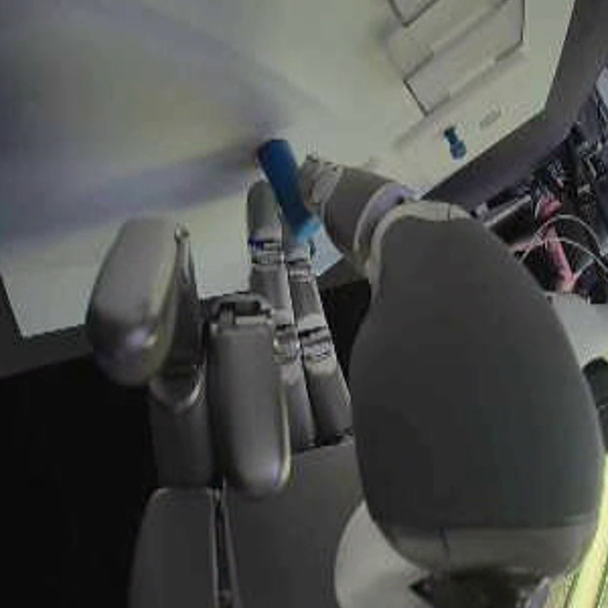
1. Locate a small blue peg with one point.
<286, 185>
